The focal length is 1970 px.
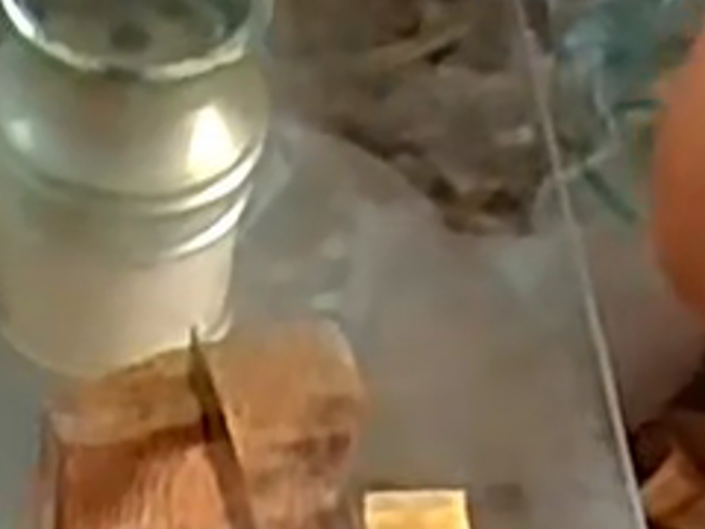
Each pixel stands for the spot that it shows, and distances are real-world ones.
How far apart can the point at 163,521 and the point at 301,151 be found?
0.423 meters

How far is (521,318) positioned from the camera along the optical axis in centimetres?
80.1

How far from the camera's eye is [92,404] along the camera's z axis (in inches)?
14.31

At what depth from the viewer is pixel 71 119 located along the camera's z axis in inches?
20.22

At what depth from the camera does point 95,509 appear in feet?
1.223

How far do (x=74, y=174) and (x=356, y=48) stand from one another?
1.593ft

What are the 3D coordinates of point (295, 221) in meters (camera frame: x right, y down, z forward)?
(-0.023, -0.017, 0.797)

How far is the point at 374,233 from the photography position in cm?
80.4

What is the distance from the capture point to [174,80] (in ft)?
1.644

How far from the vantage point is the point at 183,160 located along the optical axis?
53.5 centimetres

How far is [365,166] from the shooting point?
0.812m

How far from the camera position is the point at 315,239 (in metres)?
0.797

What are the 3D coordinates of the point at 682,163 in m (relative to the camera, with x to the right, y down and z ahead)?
(0.094, -0.029, 0.585)

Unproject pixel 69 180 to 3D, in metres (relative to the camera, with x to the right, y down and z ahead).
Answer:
(-0.075, -0.022, 0.522)
